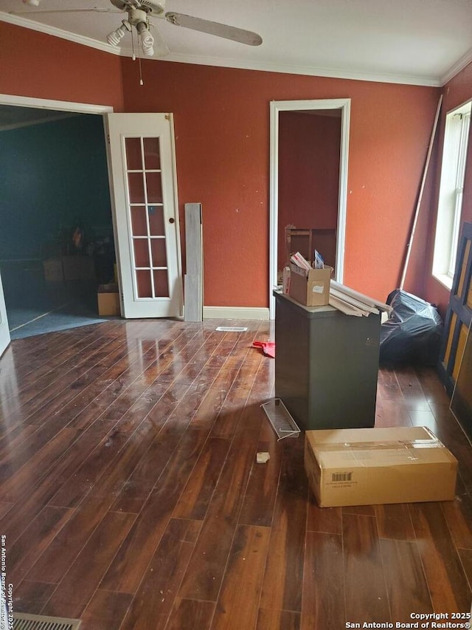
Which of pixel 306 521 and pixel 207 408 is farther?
pixel 207 408

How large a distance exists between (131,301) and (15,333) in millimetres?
1203

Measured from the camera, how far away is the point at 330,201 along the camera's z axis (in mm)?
6031

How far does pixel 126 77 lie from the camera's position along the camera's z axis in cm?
456

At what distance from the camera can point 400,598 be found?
1.46 metres

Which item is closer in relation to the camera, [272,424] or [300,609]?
[300,609]

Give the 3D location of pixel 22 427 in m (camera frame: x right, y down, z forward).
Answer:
(-1.27, 0.67, 2.61)

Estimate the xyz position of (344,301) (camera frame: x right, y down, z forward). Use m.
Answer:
(0.57, -0.07, 2.33)

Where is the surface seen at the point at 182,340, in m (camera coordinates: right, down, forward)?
(-0.51, 0.24, 4.20)

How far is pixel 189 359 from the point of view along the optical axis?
145 inches

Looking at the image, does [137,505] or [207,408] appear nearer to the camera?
[137,505]

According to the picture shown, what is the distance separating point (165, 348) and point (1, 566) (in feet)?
8.00

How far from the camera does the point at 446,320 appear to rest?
10.8 ft

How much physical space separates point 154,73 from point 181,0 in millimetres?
1609

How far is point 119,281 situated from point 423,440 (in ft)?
12.2

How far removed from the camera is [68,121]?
21.7ft

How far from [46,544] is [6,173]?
19.9ft

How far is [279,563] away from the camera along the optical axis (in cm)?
161

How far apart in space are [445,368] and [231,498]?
1942 millimetres

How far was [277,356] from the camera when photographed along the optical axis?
2822 millimetres

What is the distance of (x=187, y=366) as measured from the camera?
3.52m

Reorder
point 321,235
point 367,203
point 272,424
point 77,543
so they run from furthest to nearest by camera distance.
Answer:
point 321,235 > point 367,203 > point 272,424 > point 77,543

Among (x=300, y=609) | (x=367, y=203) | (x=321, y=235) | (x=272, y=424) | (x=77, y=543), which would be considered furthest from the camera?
(x=321, y=235)
